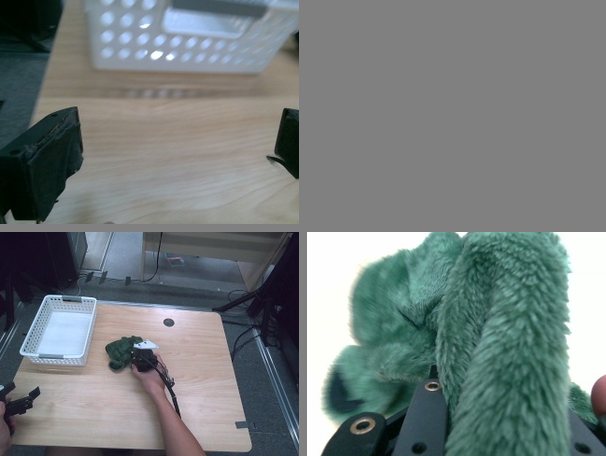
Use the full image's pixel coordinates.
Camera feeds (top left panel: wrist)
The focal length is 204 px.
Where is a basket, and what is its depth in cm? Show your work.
Position in the image: (193, 51)
Opposite edges: (90, 37), (287, 37)
Apparent size = 287 − 90 = 197 px
Physical size ≈ 19.0 cm
Depth = focal length × physical size ÷ apparent size = 204 × 19.0 ÷ 197 = 19.7 cm
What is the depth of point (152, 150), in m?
0.150
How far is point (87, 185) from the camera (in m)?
0.126
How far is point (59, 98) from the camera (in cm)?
16.8
